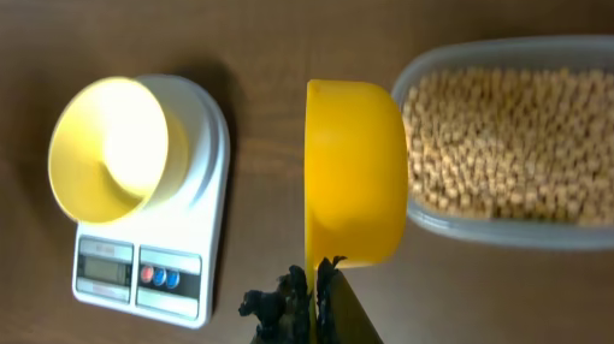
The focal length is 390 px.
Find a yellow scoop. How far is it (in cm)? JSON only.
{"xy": [354, 123], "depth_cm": 11.3}
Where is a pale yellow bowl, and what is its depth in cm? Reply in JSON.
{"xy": [118, 153], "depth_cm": 34.9}
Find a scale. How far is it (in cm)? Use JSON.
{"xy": [145, 255], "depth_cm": 35.2}
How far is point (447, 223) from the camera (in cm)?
23.0
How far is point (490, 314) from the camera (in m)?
0.28
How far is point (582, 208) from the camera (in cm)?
22.6
